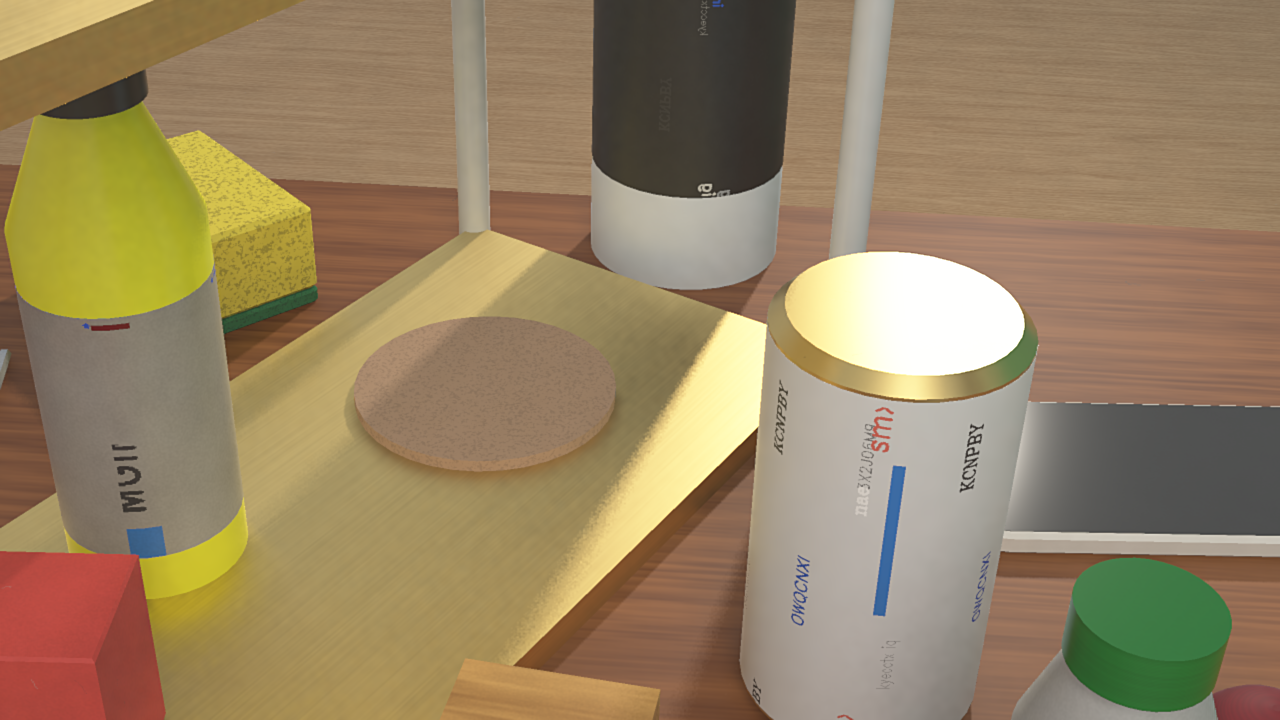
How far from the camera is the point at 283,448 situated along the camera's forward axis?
1.783ft

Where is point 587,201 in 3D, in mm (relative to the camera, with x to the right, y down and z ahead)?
(-22, -68, 717)

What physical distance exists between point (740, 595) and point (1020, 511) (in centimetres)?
9.6

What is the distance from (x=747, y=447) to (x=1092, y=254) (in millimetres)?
212

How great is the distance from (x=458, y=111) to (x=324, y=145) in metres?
1.848

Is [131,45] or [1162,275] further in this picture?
[1162,275]

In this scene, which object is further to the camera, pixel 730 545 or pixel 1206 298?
pixel 1206 298

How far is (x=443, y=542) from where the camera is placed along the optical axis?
1.658 ft

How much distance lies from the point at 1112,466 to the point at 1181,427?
3.7cm

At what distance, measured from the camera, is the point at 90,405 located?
444 mm

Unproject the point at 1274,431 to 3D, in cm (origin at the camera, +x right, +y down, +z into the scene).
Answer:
(21.6, 2.4, 57.1)

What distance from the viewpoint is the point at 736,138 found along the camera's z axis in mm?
626

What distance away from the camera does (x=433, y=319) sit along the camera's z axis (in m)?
0.613

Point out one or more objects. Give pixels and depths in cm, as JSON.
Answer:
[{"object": "coaster", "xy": [485, 393], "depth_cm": 56.6}, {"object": "bottle", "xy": [127, 340], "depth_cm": 43.4}]

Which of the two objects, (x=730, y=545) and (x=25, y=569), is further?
(x=730, y=545)

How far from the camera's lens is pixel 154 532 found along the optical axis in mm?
468

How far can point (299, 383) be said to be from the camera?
57.5 centimetres

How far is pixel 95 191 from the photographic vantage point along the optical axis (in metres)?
0.418
